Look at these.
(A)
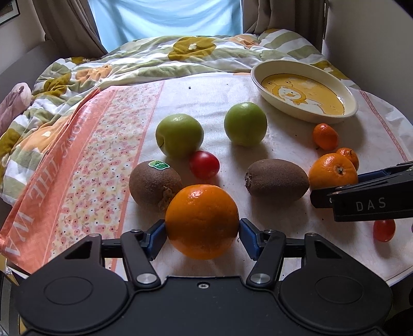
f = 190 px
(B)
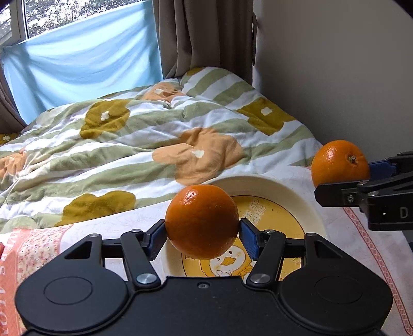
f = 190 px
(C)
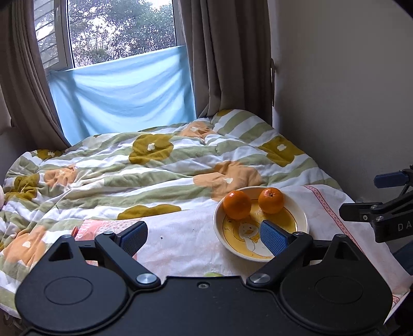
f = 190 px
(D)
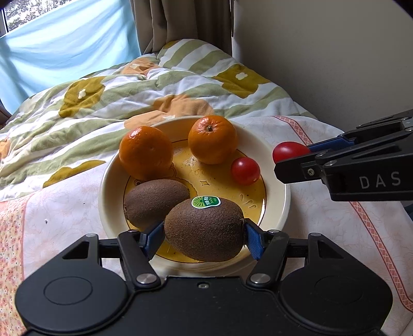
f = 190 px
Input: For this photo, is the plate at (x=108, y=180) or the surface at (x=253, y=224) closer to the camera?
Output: The surface at (x=253, y=224) is nearer.
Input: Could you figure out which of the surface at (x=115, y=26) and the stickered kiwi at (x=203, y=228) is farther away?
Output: The surface at (x=115, y=26) is deeper.
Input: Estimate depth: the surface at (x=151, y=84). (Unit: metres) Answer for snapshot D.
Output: 0.660 meters or so.
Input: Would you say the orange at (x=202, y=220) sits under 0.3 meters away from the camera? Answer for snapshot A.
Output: yes
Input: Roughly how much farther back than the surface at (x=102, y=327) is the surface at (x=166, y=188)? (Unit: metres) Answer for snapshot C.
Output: The surface at (x=166, y=188) sits 0.743 meters further back.
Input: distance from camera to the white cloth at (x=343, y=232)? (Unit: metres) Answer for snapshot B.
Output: Roughly 0.229 meters.
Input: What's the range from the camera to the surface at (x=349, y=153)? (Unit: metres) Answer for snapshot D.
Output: Estimated at 0.080 meters.
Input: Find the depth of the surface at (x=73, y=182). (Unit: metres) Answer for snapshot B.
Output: Depth: 0.560 meters.
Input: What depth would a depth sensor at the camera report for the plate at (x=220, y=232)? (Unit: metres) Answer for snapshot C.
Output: Maybe 0.360 meters.
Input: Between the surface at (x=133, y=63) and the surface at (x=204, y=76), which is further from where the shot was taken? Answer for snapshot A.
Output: The surface at (x=133, y=63), it's more distant.
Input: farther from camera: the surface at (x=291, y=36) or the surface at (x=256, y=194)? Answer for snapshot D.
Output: The surface at (x=291, y=36) is the more distant one.
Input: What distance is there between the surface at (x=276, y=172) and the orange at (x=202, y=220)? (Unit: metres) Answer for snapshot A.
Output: I'd say 0.091 meters.
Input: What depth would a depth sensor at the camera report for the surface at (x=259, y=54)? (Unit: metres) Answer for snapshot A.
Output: Roughly 0.737 meters.
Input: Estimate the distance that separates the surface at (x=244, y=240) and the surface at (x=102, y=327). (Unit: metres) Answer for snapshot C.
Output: Roughly 0.358 meters.
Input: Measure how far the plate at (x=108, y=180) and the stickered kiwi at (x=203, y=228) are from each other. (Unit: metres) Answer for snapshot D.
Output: I'd say 0.132 meters.
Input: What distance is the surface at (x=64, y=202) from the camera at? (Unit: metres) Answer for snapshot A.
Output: About 0.217 meters from the camera.
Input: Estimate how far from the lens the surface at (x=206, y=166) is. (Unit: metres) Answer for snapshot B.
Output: 0.570 meters, roughly.
